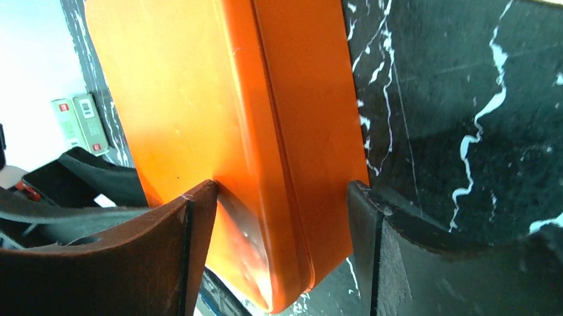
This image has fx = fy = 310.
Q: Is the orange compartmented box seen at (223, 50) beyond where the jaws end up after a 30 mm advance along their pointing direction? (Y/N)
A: N
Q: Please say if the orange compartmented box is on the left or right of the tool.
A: left
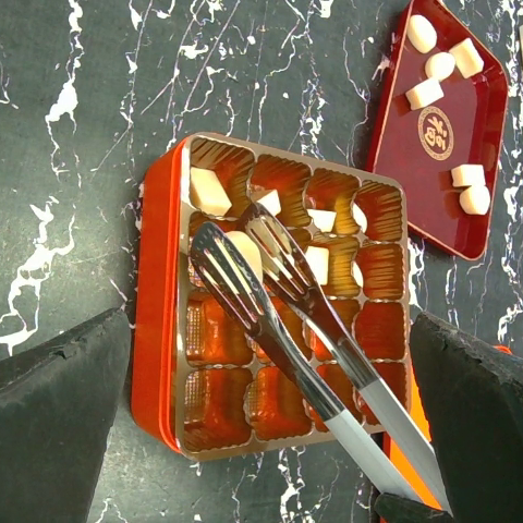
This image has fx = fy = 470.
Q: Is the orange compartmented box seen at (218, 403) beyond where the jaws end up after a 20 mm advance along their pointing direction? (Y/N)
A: Y
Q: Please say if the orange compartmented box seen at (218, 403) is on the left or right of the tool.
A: left
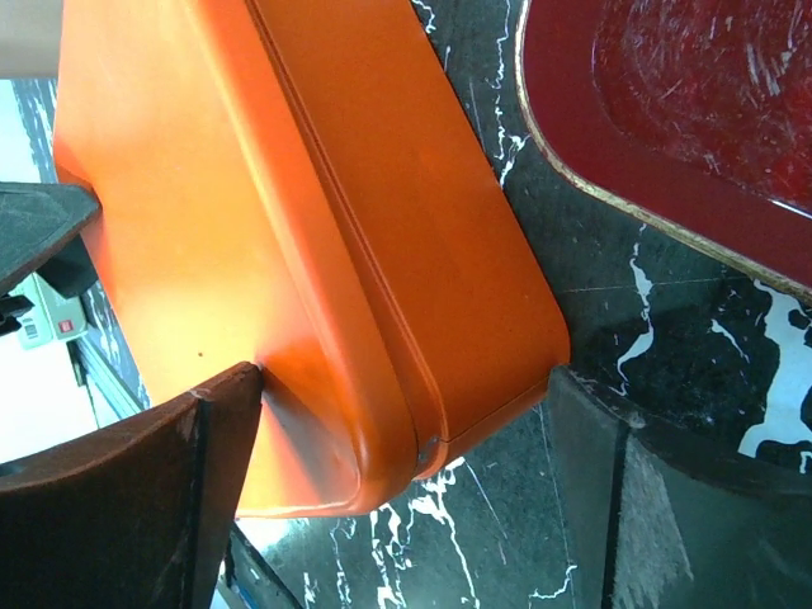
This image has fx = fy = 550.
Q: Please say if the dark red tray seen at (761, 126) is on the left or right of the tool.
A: right
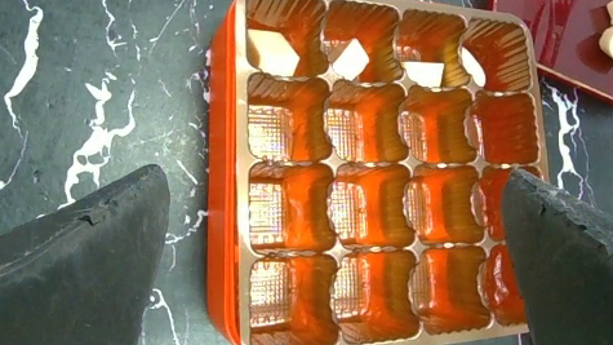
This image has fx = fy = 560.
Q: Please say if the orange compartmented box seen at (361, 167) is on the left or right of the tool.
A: right
